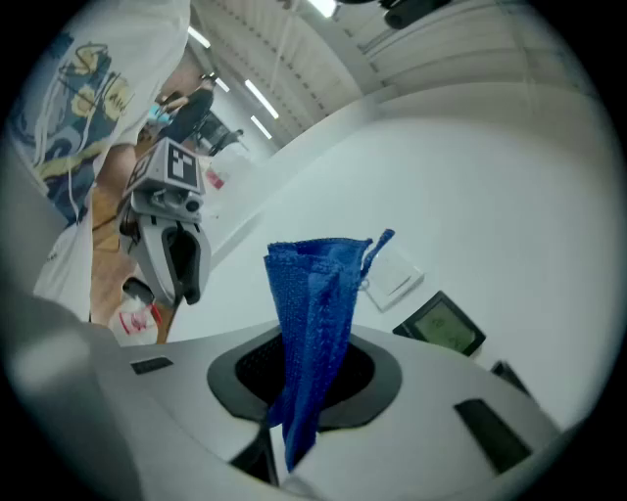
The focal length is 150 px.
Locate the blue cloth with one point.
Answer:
[314, 322]

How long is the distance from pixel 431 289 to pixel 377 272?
9.1 centimetres

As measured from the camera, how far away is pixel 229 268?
0.703 meters

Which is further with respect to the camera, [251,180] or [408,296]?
[251,180]

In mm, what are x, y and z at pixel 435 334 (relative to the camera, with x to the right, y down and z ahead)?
(146, 106, 131)

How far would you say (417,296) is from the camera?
0.181m

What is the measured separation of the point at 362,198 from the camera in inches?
16.72

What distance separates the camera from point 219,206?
110.3cm

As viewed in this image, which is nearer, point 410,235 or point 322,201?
point 410,235

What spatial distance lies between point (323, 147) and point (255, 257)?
1.175 metres

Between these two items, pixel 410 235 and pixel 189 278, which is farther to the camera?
pixel 410 235

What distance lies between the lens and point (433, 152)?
0.366m

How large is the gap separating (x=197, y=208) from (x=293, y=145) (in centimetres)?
129.6

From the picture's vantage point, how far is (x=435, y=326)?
0.137 meters

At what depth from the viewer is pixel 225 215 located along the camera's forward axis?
115.8cm

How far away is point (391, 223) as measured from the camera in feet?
0.978

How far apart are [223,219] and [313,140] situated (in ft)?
3.479

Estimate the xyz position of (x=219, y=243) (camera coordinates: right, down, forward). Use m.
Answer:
(-0.862, -0.029, 1.233)
